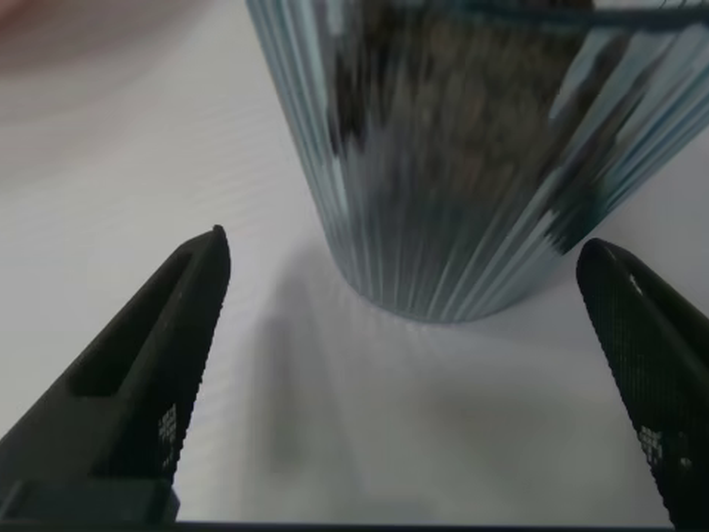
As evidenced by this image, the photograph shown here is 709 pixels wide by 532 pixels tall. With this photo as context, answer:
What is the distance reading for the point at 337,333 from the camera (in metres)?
0.14

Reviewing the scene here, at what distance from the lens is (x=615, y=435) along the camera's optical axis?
127mm

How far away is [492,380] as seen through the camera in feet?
0.44

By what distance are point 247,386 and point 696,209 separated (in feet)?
0.51

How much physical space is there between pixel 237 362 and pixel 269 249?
0.04m

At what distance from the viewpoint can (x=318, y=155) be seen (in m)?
0.08

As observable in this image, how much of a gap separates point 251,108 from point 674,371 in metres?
0.15

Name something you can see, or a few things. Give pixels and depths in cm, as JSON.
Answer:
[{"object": "cup", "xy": [468, 163], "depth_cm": 6.5}]

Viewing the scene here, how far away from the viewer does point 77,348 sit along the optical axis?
5.44 inches

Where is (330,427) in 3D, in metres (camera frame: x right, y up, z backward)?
(-0.007, -0.044, -0.129)

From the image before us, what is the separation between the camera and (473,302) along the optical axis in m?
0.12

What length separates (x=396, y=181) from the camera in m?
0.07

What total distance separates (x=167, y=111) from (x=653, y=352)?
0.548 feet

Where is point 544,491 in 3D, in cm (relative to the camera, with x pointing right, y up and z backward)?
(4.9, -5.9, -12.2)

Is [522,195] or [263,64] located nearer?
[522,195]

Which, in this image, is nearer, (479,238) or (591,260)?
(479,238)

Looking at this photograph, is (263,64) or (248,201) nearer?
(248,201)

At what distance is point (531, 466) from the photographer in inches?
4.90
